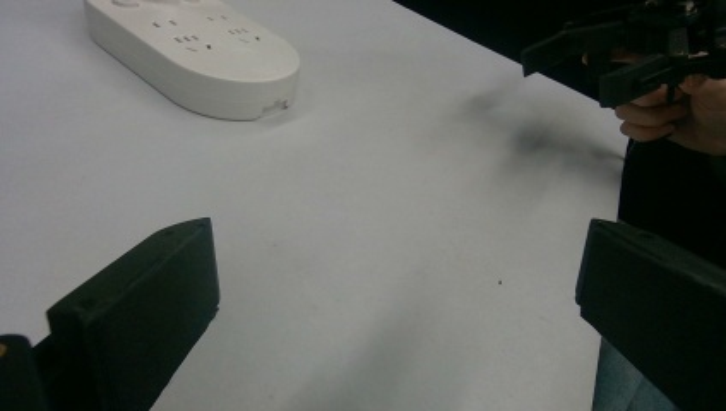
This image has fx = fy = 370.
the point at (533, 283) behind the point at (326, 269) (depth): 1.4 inches
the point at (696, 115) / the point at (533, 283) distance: 9.1 inches
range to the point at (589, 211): 12.1 inches
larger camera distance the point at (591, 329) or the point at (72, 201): the point at (591, 329)
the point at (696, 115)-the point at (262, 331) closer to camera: the point at (262, 331)
